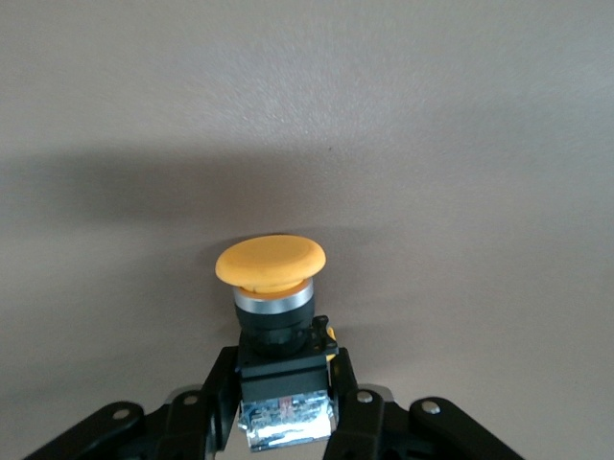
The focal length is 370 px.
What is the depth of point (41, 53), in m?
0.130
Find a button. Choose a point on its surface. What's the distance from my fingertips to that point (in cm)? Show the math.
Where the fingertips would meet: pixel (284, 366), depth ≈ 16.4 cm
Button: pixel (270, 264), depth ≈ 12.8 cm
Ahead = object depth − fingertip depth = 12.8 − 16.4 = -3.6 cm
Right of the fingertips ≈ -0.3 cm
Down from the fingertips ≈ -4.9 cm
Distance = √(ahead² + right² + down²) = √((-3.6)² + (-0.3)² + (-4.9)²) = 6.1 cm
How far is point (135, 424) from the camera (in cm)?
10.5
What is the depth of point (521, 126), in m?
0.162
